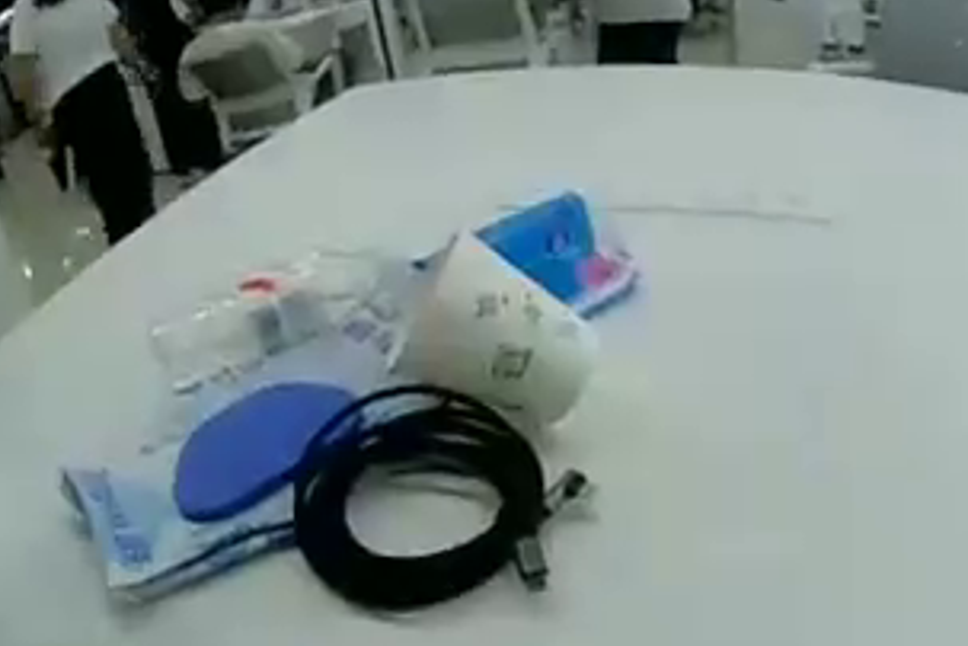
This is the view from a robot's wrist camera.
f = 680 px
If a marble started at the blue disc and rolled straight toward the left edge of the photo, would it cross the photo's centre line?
no
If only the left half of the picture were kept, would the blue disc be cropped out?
no
